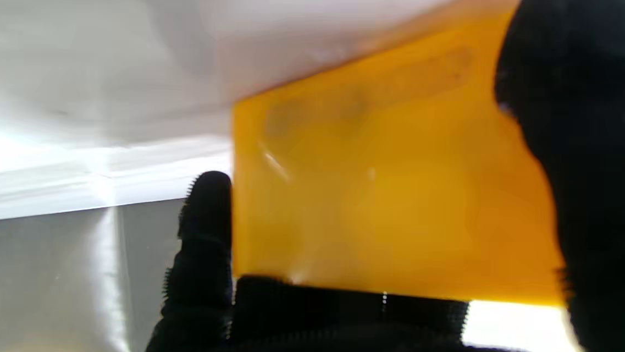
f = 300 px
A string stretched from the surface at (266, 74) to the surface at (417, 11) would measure 4.3cm.
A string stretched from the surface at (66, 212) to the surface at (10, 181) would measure 19.4cm.
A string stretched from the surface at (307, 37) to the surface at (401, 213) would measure 4.9cm.
